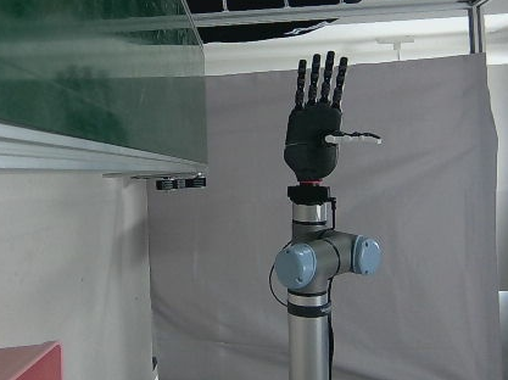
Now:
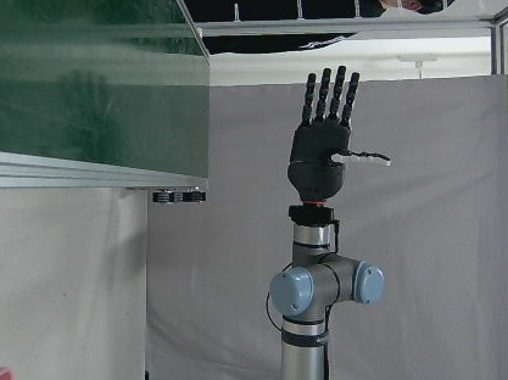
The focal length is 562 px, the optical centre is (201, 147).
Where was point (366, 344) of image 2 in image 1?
[363, 315]
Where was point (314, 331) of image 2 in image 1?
[319, 302]
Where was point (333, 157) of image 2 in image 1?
[326, 138]
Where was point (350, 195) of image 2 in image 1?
[343, 174]
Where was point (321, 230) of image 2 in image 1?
[318, 208]
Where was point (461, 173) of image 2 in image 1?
[446, 149]
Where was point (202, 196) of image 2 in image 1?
[203, 182]
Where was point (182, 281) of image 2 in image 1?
[184, 266]
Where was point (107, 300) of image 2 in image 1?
[118, 285]
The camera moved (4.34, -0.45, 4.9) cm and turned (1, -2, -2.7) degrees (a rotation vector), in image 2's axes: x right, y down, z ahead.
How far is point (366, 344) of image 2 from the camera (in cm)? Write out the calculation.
Match in image 1: (363, 315)
Lens distortion: small
With the camera's turn undone = (363, 315) rotated by (-1, 2, 2.7) degrees = (377, 336)
Disparity in x = 377 - 366 = 11 px
Pixels from centre = 377 - 201 = 176 px
Depth = (focal length * move right - pixels from centre * move ahead) / disparity = (562 * 4.34 - 176 * 4.9) / 11 = (2439.08 - 862.4) / 11 = 1576.68 / 11 = 143.3 cm
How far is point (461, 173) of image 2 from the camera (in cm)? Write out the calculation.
Match in image 1: (446, 149)
Lens distortion: small
With the camera's turn undone = (446, 149) rotated by (-1, 2, 2.7) degrees = (469, 171)
Disparity in x = 469 - 461 = 8 px, too small to triangulate
Depth ≈ 141.7 cm
